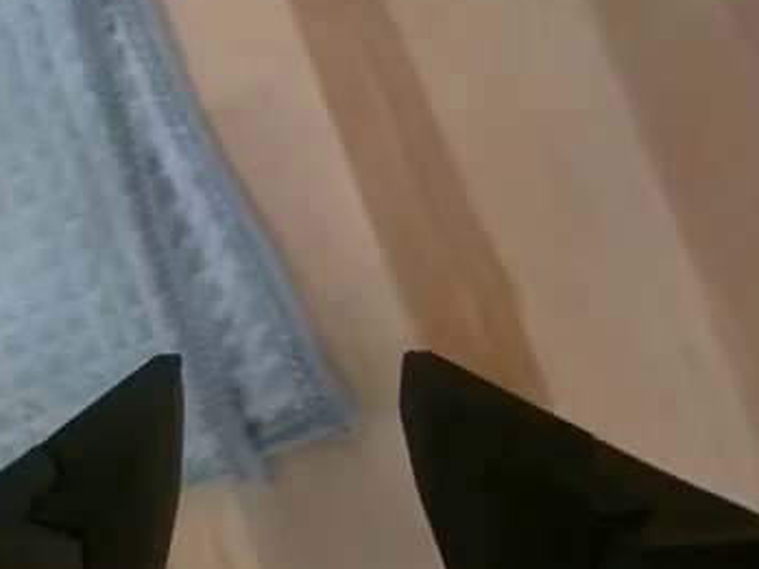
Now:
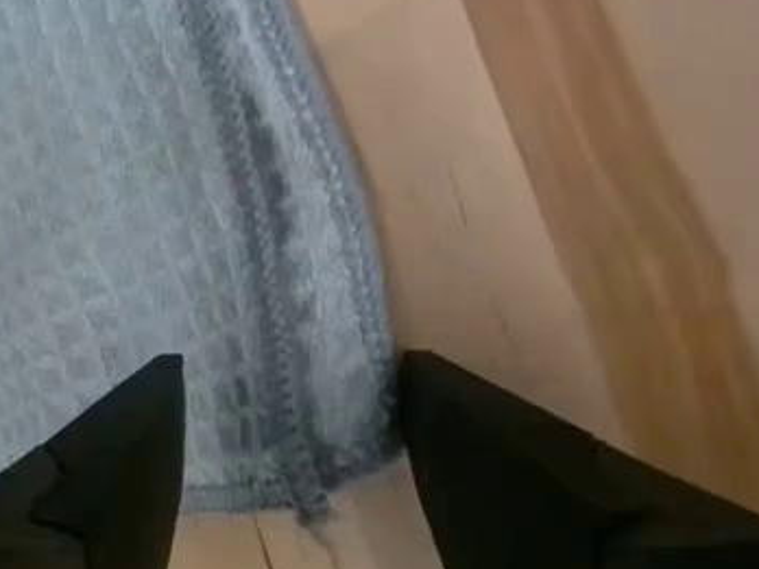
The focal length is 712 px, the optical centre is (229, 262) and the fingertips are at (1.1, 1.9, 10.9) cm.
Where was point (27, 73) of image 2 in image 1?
out of view
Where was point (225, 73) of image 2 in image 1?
[131, 134]
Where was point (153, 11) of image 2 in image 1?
[67, 79]
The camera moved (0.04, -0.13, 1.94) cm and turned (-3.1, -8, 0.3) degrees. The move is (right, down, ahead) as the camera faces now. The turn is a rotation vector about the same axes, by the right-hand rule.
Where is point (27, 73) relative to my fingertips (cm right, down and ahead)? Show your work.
In image 1: out of view, so can't triangulate
Depth: about 12.9 cm
Right of the camera = (x - centre x) * depth / focal length = (27 - 229) * 12.9 / 712 = -3.7 cm
Down from the camera = (y - centre y) * depth / focal length = (73 - 262) * 12.9 / 712 = -3.4 cm
Offset = (right, down, depth) - fingertips = (-3.7, -3.4, 12.9) - (1.1, 1.9, 10.9) = (-4.8, -5.3, 2.0) cm
If I closed now, would that point be between the fingertips? no
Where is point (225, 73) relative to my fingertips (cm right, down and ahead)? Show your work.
In image 1: (131, 134)
Lens distortion: small
Corrected for the turn = (131, 134) rotated by (3.1, 8, -0.3) degrees = (230, 95)
Shift in y = 95 - 73 = 22 px
Pixels from centre = 95 - 262 = -167 px
Depth = (focal length * move down - pixels from centre * move ahead) / shift = (712 * (-0.13) - (-167) * 1.94) / 22 = (-92.56 - (-323.98)) / 22 = 231.42 / 22 = 10.5 cm
Right of the camera = (x - centre x) * depth / focal length = (225 - 229) * 10.5 / 712 = -0.1 cm
Down from the camera = (y - centre y) * depth / focal length = (73 - 262) * 10.5 / 712 = -2.8 cm
Offset = (right, down, depth) - fingertips = (-0.1, -2.8, 10.5) - (1.1, 1.9, 10.9) = (-1.2, -4.7, -0.4) cm
If I closed now, would that point be between the fingertips? no
